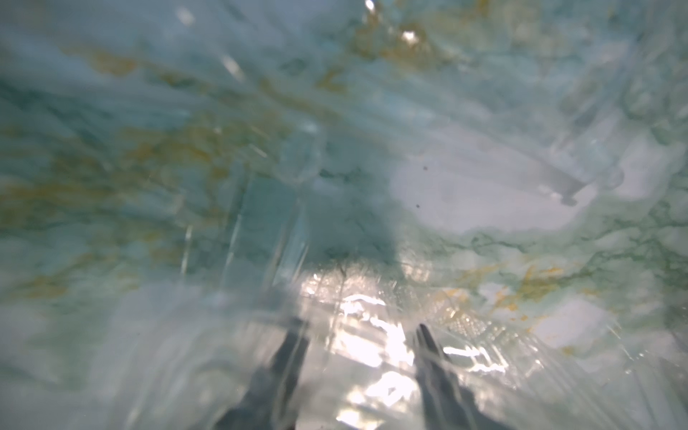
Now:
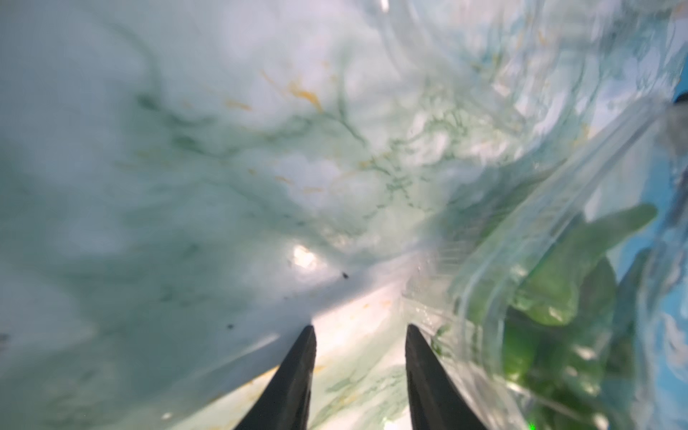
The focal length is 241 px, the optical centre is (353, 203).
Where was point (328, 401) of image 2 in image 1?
out of view
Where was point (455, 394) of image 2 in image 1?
on the gripper
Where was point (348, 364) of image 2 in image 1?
out of view
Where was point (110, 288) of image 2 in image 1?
out of view
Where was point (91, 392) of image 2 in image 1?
out of view
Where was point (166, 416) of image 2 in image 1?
out of view
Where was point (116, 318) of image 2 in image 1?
out of view
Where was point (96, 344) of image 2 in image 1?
out of view
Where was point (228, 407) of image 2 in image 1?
out of view
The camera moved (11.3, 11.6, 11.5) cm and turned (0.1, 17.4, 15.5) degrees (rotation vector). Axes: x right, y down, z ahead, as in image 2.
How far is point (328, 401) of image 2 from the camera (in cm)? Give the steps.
In image 1: out of view, so can't triangulate
Estimated depth: about 11.2 cm
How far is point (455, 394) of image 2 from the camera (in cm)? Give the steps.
In image 1: it moves with the camera, so can't triangulate
Estimated depth: about 6.3 cm
